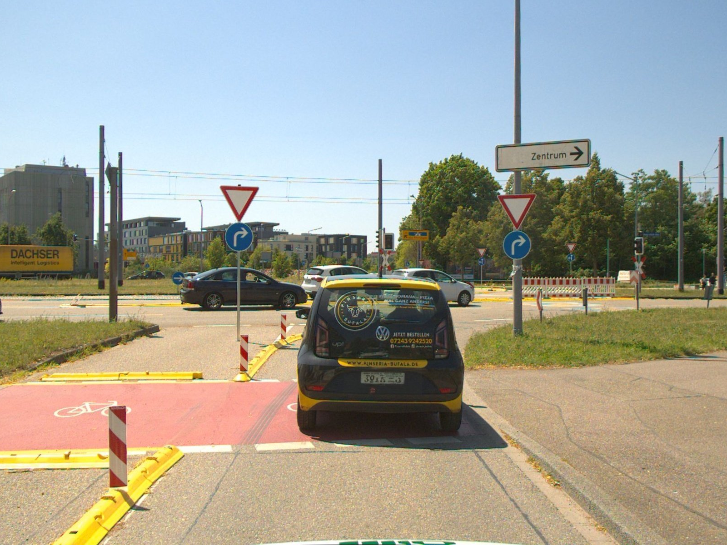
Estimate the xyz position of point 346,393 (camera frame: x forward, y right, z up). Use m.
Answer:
(6.45, -0.15, -1.01)

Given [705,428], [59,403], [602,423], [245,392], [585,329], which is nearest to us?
[705,428]

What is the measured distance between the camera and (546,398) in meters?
9.01

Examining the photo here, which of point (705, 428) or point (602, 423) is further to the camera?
point (602, 423)

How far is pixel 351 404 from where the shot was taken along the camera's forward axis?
6.44 metres

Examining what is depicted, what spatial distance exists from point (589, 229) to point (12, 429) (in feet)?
223

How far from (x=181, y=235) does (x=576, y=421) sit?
34.5 ft

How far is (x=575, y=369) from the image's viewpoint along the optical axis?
11721 mm

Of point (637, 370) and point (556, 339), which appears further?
point (556, 339)

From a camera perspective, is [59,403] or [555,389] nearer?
[59,403]

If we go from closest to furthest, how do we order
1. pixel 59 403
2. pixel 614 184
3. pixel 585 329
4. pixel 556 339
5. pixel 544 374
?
1. pixel 59 403
2. pixel 544 374
3. pixel 556 339
4. pixel 585 329
5. pixel 614 184

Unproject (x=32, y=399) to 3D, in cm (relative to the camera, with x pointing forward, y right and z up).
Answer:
(862, -390, -143)

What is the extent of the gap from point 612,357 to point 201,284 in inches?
630

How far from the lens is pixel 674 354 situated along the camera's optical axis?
14.0m

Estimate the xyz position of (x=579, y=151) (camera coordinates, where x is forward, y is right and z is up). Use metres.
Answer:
(15.63, 4.59, 2.46)

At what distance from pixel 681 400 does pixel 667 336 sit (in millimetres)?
8006

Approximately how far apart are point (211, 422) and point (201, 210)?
9.04 m

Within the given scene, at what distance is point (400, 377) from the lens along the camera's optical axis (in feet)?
21.2

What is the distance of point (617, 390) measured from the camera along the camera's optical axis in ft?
31.1

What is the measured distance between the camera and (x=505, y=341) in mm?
14415

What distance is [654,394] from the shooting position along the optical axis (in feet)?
29.7

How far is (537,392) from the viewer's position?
952 cm

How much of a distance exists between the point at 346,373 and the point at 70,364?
6743 mm
